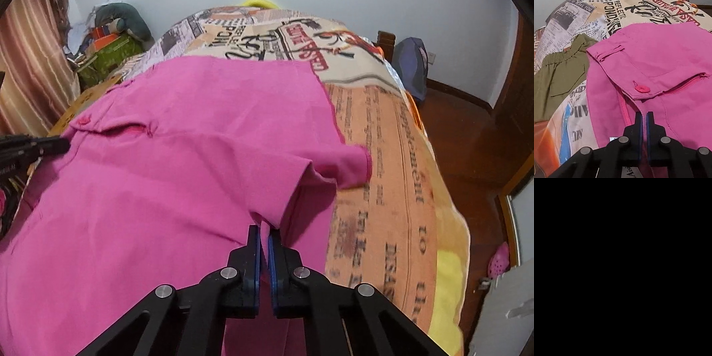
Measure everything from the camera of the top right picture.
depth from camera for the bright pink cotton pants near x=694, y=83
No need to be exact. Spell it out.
one hundred fifty-five millimetres
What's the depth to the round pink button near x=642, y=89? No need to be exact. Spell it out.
one hundred fifty millimetres
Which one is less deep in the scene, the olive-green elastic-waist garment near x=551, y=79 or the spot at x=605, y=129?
the spot at x=605, y=129
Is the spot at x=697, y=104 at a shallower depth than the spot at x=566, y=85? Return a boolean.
true
